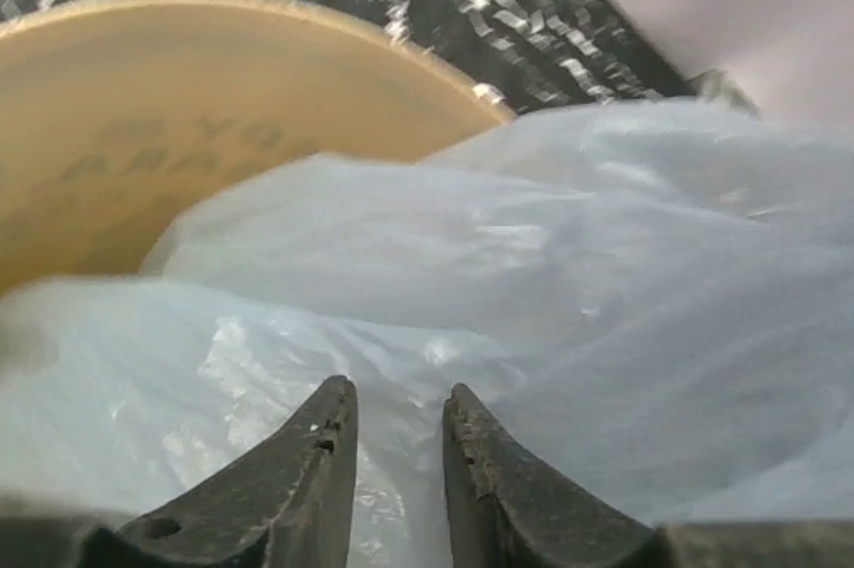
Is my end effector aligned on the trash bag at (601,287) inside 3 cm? No
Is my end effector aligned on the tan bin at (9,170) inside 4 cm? No
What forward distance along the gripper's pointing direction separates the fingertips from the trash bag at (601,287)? 2.1 cm
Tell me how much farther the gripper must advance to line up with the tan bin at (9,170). 7.3 cm
